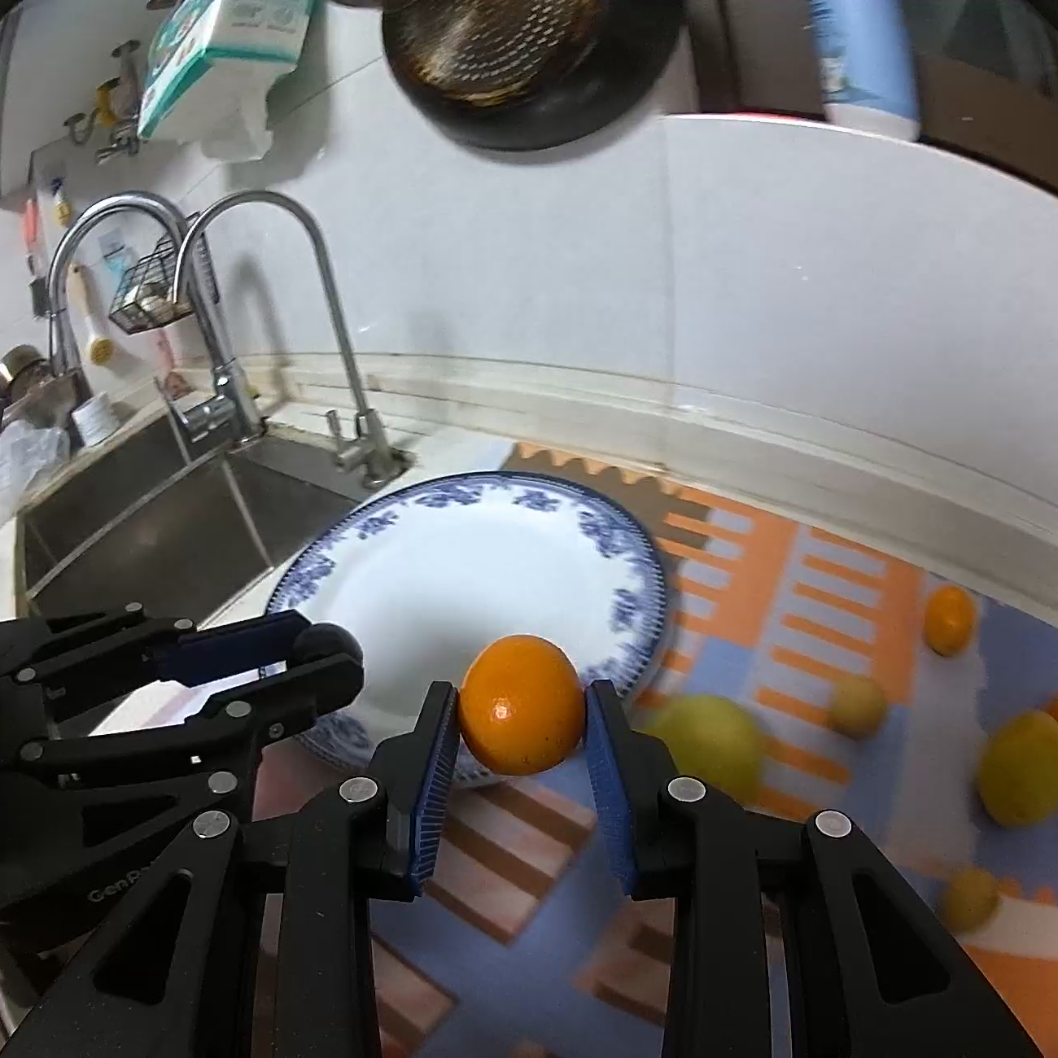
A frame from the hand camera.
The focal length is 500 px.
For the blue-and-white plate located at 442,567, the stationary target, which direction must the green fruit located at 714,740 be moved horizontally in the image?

left

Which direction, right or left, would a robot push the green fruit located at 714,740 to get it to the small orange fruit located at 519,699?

left

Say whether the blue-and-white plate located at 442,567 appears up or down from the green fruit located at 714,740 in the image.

up

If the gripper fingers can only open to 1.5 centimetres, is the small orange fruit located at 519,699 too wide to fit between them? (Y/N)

Y

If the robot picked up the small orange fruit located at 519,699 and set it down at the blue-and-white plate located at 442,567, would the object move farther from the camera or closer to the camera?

farther

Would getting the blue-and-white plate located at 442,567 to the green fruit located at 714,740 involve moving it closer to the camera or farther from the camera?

closer

